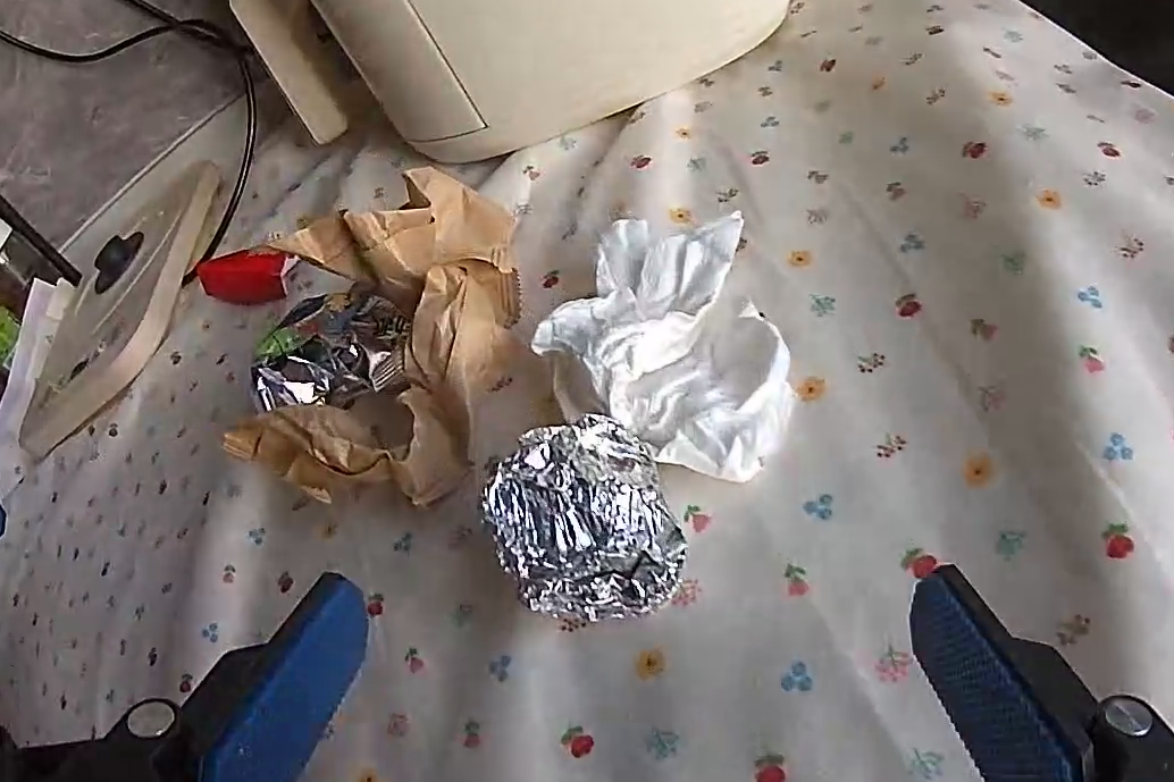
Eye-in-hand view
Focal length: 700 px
After a 90-degree clockwise rotation of the image, is the shiny foil wrapper positioned below or above the crumpled white tissue? Above
Pulled directly away from the camera, would the foil ball lead the way ahead of the shiny foil wrapper? No
If depth is the z coordinate along the optical axis, pointing away from the lens, is the depth of the foil ball higher than that of the shiny foil wrapper? No
If we keep only the pixel columns to the left of the foil ball's center, is the shiny foil wrapper's center kept? Yes
